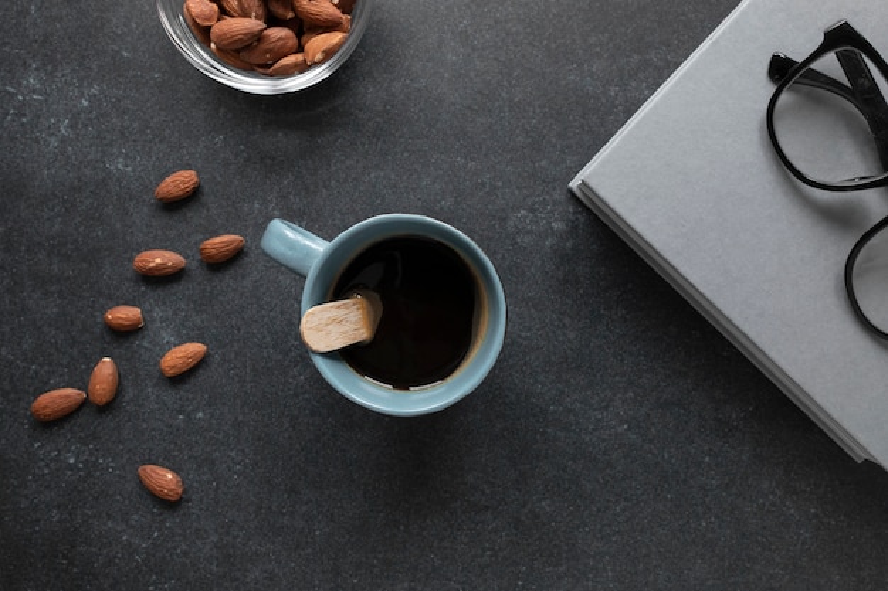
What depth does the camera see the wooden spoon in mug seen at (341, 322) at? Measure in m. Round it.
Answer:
0.45 metres
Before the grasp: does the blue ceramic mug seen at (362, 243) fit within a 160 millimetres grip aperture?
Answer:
Yep
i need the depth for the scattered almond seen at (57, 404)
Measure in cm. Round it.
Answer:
50 centimetres
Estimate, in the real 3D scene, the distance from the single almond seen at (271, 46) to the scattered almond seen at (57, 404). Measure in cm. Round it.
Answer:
17 centimetres
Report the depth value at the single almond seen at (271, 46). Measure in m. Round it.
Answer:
0.49 metres
